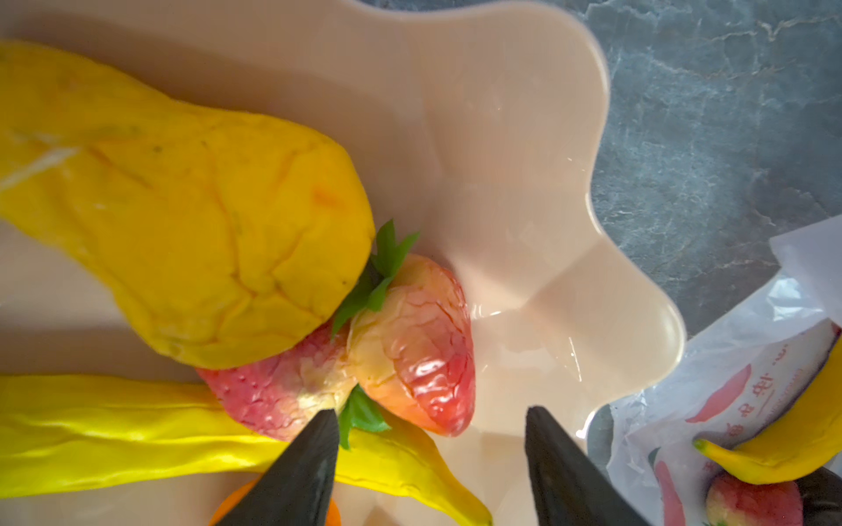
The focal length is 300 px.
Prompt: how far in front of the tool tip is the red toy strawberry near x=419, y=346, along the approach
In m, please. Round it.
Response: approximately 0.01 m

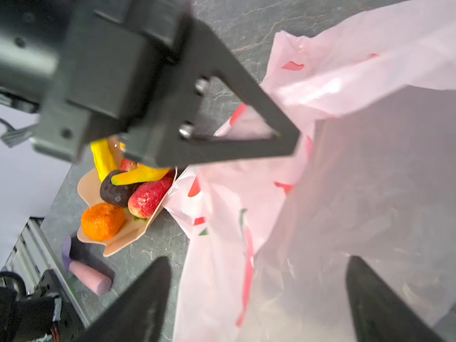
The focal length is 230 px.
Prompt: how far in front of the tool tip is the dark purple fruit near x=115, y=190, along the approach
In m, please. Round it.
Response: approximately 0.22 m

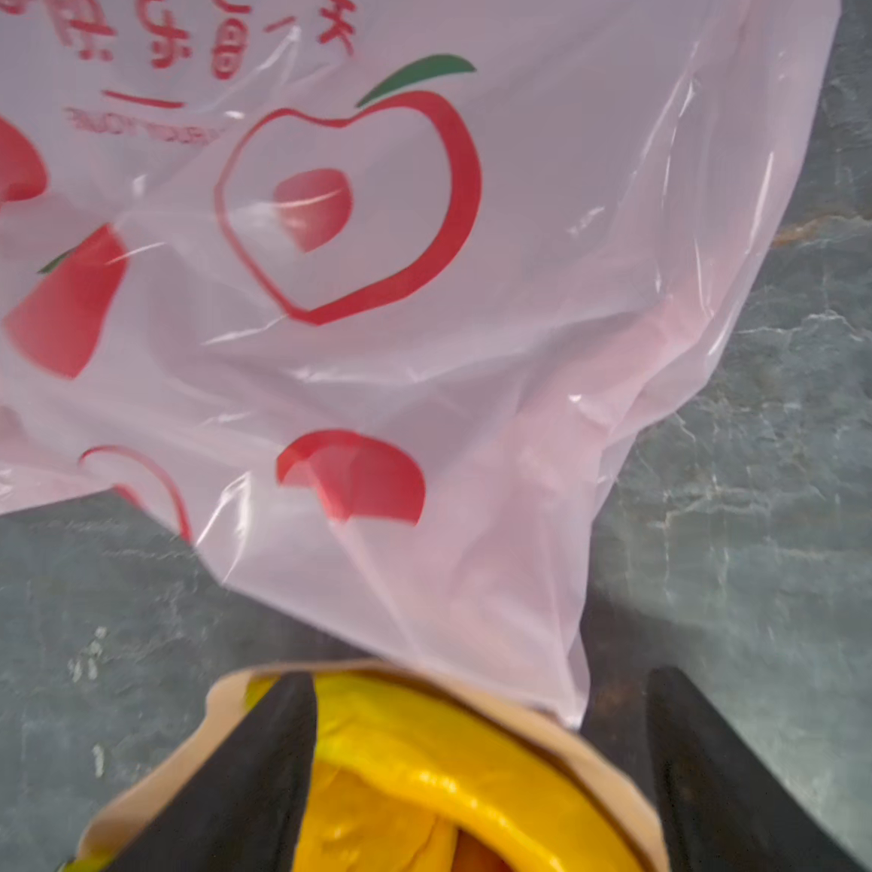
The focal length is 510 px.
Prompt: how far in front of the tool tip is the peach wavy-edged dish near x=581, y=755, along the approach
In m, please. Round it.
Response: approximately 0.03 m

